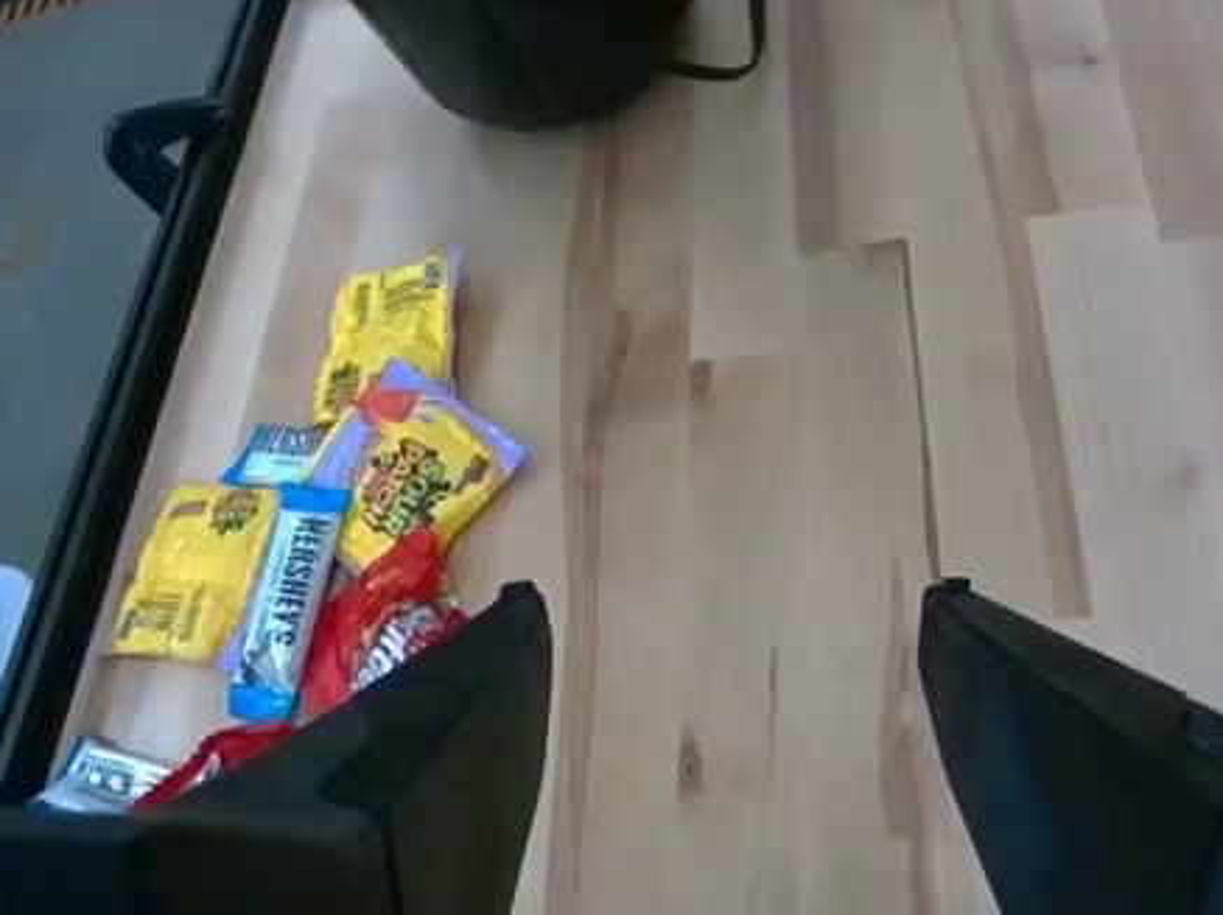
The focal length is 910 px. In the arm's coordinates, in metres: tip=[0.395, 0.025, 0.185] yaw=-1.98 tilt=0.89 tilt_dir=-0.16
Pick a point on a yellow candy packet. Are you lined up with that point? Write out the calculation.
Yellow candy packet: pixel (197, 566)
Spot straight below the gripper: (886, 825)
Offset right in the picture ≈ -0.271 m
Offset up in the picture ≈ 0.112 m
Picture right, in the arm's axes = (cos(yaw), sin(yaw)) = (cos(-1.98), sin(-1.98)) = (-0.398, -0.917)
Picture up, in the arm's axes = (-sin(yaw), cos(yaw)) = (0.917, -0.398)
Move = offset right · picture right + offset up · picture up = -0.271 · (-0.398, -0.917) + 0.112 · (0.917, -0.398) = (0.211, 0.204) m
Goal = tip + move = (0.395, 0.025) + (0.211, 0.204) = (0.606, 0.229) m
Length of the move = √(0.211² + 0.204²) = 0.293 m
Lined up (within 0.02 m)? 0.293 ≥ 0.02, so no
